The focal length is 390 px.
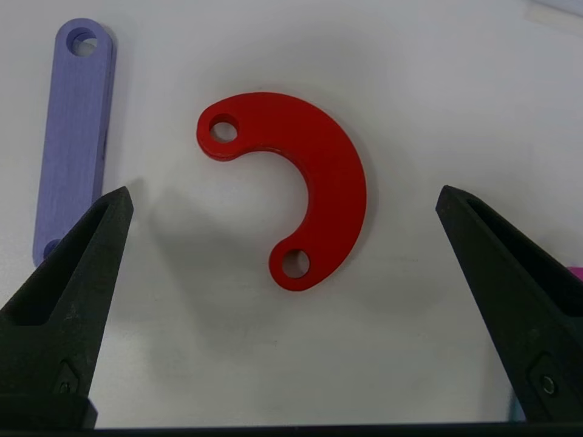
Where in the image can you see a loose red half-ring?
(326, 164)

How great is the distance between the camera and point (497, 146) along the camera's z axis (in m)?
0.146

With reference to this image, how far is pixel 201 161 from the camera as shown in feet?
0.442

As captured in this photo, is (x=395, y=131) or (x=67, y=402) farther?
(x=395, y=131)

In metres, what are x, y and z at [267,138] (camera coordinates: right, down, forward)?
(-0.008, -0.026, 0.129)

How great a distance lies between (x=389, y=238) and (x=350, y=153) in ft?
0.108

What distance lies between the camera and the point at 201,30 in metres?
0.138

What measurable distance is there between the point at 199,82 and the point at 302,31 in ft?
0.137

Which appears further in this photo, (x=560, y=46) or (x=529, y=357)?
(x=560, y=46)

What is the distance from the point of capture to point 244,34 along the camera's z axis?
0.140 meters

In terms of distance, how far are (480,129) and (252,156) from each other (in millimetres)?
82

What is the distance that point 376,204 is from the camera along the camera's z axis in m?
0.140

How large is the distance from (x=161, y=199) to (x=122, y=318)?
0.043 m

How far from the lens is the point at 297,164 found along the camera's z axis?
0.135m

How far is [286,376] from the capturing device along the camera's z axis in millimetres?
133

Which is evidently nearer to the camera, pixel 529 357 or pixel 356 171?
pixel 529 357

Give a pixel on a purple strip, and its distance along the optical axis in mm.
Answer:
(74,133), 123 mm

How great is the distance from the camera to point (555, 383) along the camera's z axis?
77mm

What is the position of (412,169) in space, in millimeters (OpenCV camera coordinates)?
(42, -18, 142)
